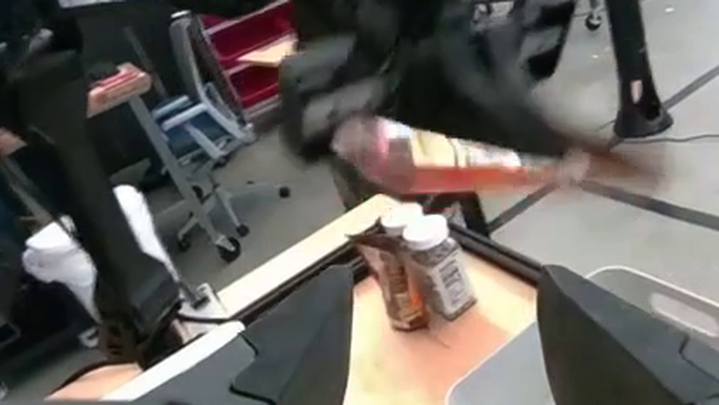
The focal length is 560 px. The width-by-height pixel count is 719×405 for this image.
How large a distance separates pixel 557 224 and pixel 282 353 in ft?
7.013

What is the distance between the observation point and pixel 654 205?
194.0 cm

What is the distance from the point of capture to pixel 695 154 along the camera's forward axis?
6.912ft

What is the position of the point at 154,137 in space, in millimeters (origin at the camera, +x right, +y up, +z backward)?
(-927, 296, -2590)

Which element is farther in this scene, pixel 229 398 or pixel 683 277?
pixel 683 277

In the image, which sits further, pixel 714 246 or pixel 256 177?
pixel 256 177

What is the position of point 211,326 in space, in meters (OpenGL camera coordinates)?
(-0.185, -0.155, -0.720)

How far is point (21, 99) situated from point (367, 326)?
40.4 centimetres

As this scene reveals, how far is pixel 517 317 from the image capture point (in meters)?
0.564

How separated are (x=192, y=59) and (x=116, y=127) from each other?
0.608 metres

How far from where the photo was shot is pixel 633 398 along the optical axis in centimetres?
7.0

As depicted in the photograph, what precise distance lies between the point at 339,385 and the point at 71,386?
79.5 cm

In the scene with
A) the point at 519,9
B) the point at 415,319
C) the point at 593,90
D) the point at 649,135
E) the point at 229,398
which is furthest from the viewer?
the point at 593,90

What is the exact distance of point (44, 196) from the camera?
0.532m

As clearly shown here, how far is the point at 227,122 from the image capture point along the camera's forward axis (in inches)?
116.99

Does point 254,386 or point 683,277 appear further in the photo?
point 683,277

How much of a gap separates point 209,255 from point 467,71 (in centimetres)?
264.0

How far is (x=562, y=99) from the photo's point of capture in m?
2.984

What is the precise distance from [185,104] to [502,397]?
2.784 m

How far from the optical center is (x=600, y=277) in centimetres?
46.0

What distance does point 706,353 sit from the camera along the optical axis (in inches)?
2.64

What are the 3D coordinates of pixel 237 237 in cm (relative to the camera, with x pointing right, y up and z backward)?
(-59.7, -17.3, -280.7)

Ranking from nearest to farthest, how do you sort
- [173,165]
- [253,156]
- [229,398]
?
[229,398]
[173,165]
[253,156]
